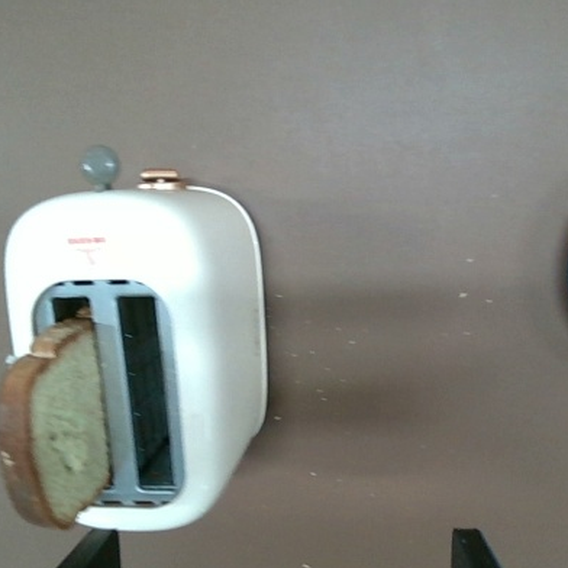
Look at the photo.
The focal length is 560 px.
Moving the toaster toward the slice: up or down, as seen in the picture?
[A] down
[B] up
A

On which side of the toaster do the gripper's jaws appear in the photo, left or right?
[A] left
[B] right
B

Measured against the slice, does the toaster sit left or right in the frame?
[A] right
[B] left
A

